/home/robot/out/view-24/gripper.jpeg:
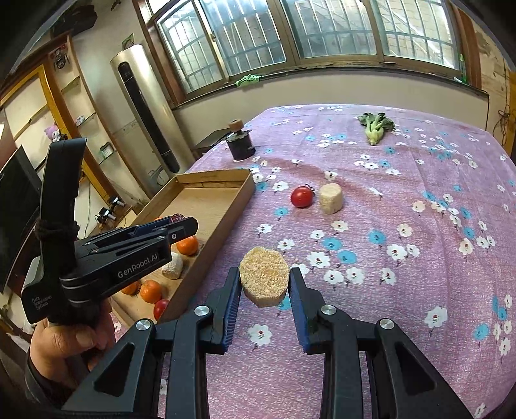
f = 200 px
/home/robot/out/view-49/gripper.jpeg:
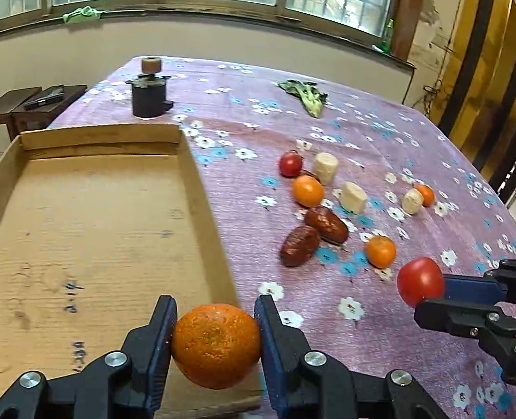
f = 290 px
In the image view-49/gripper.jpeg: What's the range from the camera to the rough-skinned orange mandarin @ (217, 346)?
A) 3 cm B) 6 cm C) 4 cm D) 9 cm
D
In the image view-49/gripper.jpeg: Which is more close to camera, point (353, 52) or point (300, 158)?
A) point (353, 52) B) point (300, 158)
B
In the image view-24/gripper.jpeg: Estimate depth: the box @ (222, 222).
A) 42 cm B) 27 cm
B
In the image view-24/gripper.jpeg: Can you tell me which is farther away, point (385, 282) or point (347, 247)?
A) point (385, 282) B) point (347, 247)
B
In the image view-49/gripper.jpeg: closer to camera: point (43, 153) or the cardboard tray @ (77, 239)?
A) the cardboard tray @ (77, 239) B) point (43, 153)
A
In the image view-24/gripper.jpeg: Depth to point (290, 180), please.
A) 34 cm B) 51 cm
A
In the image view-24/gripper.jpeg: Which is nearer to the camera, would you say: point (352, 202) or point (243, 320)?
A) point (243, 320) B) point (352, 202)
A
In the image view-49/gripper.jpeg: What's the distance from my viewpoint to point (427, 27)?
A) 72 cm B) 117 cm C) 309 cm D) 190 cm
B
